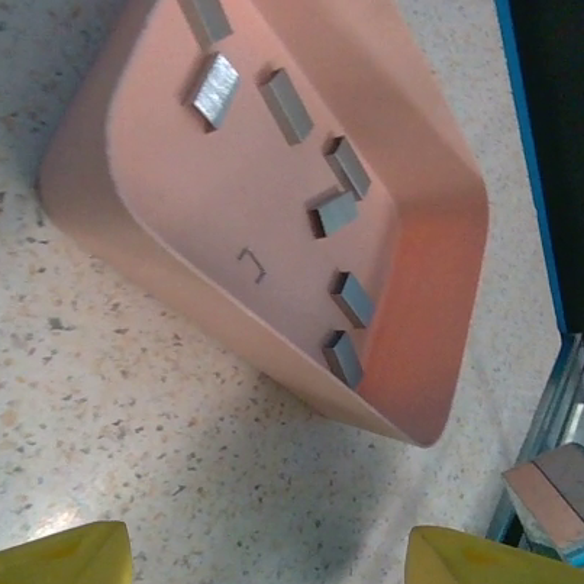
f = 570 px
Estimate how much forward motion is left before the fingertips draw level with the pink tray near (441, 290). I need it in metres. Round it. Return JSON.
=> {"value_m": 0.18}
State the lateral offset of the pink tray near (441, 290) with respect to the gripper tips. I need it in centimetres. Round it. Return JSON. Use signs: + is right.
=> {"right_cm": 8}
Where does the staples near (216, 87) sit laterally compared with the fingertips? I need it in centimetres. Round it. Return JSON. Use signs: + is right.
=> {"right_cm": -2}
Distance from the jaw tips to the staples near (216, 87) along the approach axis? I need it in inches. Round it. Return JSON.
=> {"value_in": 5}
